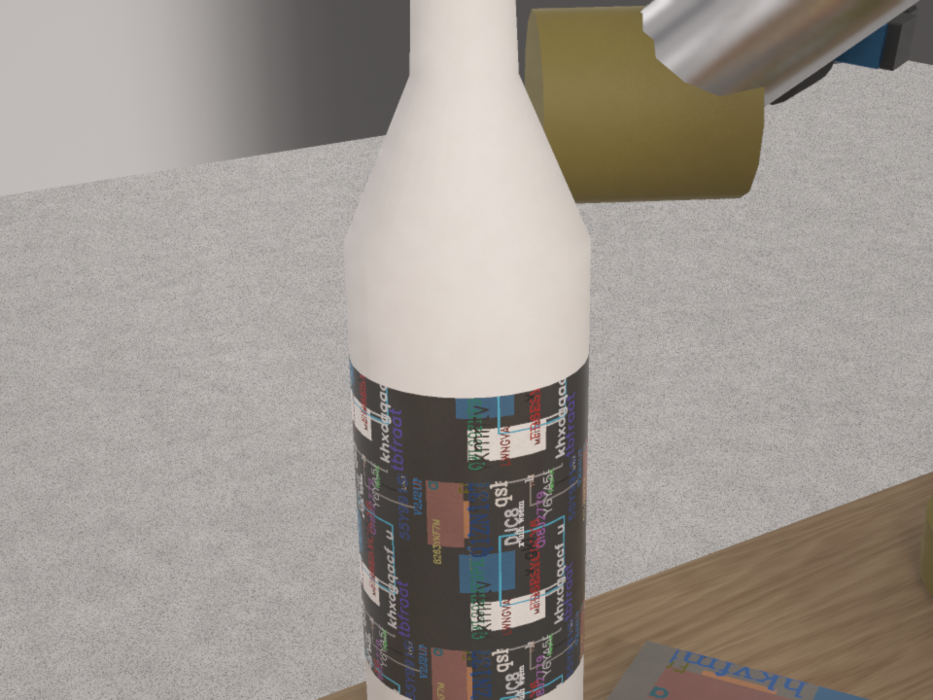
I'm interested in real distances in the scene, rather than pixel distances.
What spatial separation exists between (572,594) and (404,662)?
59 mm

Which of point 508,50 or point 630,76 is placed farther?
point 630,76

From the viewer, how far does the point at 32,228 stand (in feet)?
13.408

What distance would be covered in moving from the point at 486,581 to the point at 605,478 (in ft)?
7.096

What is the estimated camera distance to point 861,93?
5602 mm

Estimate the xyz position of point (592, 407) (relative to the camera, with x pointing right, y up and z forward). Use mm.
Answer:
(258, -119, 2863)

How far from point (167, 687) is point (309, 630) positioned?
9.28 inches

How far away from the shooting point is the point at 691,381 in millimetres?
2978

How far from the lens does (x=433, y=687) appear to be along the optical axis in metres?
0.449

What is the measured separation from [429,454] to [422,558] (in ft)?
0.120

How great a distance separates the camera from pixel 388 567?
44.2 centimetres

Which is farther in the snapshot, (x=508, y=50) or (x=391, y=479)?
(x=391, y=479)

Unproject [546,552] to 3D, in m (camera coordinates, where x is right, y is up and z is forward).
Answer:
(0.025, -0.063, 0.436)

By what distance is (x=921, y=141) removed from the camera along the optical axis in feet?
15.970

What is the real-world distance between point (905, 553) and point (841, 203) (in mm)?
3730

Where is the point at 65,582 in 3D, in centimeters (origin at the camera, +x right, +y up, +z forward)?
(-65.2, -37.9, 227.0)

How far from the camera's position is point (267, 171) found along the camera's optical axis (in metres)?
4.643

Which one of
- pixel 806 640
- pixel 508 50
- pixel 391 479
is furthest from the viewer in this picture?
pixel 806 640

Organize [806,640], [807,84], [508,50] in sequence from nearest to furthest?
[508,50] < [806,640] < [807,84]

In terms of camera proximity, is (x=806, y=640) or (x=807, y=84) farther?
(x=807, y=84)

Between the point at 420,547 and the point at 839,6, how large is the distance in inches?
10.49

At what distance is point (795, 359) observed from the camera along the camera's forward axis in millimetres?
3082

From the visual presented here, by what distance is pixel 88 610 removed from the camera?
2193mm
